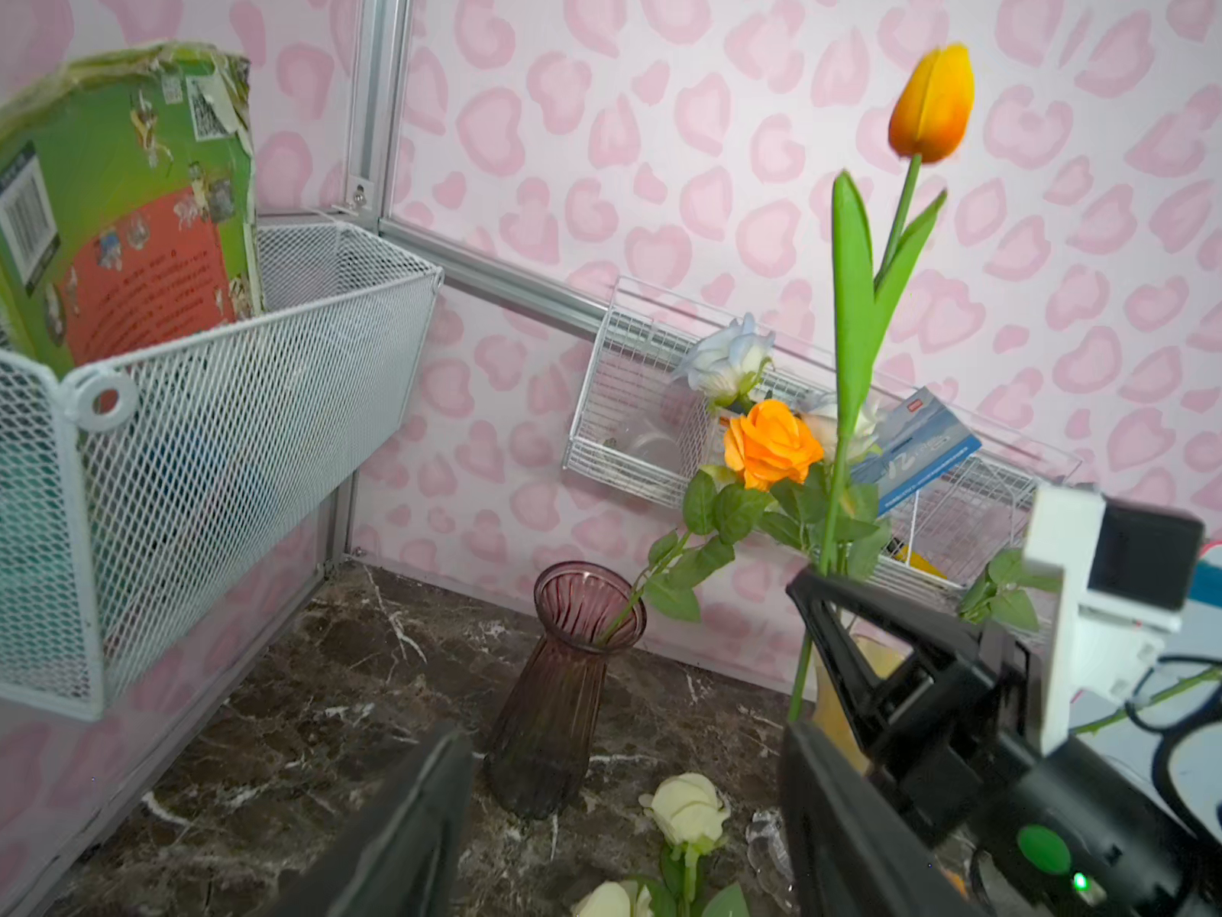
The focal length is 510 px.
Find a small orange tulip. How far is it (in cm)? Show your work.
Pixel: (934, 106)
Opposite edges: (902, 91), (970, 113)
Apparent size = √((970 − 902)² + (113 − 91)²) = 71 px
True size ≈ 3.1 cm
Depth = focal length × true size / apparent size = 510 × 3.1 / 71 = 22.3 cm
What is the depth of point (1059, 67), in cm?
46.6
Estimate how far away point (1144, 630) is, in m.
0.171
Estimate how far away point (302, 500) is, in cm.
38.4
